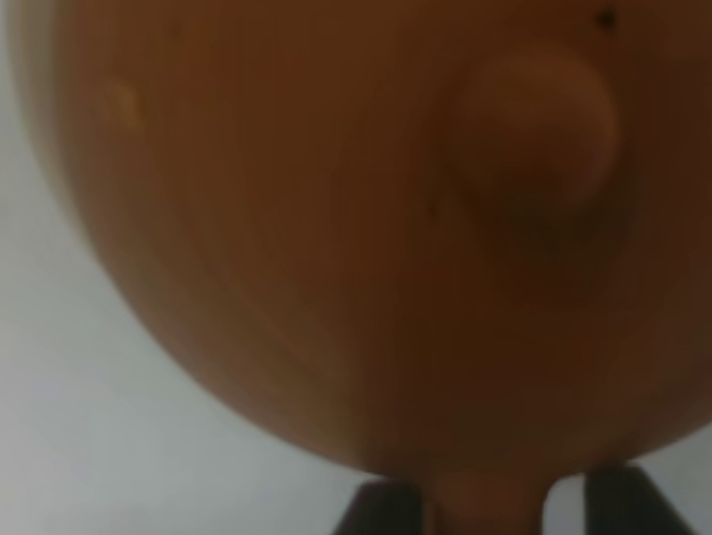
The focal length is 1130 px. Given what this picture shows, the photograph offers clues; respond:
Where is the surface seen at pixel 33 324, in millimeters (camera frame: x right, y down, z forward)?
(-43, 7, 156)

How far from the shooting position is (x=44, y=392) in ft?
0.522

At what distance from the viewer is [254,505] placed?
0.166 metres

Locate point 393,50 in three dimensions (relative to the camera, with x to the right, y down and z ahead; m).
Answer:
(0.004, -0.023, 0.121)

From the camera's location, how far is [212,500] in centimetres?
16.6

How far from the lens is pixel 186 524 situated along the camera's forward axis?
166 millimetres

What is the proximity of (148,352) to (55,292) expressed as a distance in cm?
1.4

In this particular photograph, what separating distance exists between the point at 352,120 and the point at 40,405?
0.215 feet

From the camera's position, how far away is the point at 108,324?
156mm

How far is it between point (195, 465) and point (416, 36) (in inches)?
2.90

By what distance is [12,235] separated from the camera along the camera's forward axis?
0.152 metres

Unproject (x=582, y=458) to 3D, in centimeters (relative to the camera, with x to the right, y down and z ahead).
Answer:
(2.8, 2.3, 13.8)

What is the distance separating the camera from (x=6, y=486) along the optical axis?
16.2 cm

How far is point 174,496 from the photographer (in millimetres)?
165

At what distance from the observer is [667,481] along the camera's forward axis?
17.0 centimetres
